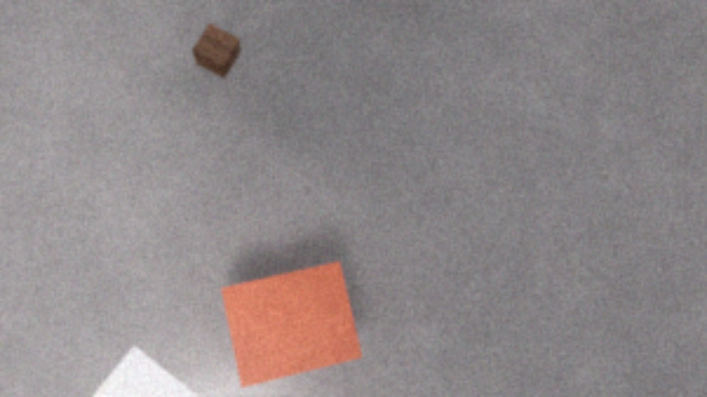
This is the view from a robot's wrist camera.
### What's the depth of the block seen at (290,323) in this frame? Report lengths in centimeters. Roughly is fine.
about 32 centimetres

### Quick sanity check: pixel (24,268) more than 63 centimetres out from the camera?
no

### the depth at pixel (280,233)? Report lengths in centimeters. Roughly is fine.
about 40 centimetres

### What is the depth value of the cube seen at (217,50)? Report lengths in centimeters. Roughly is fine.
about 39 centimetres

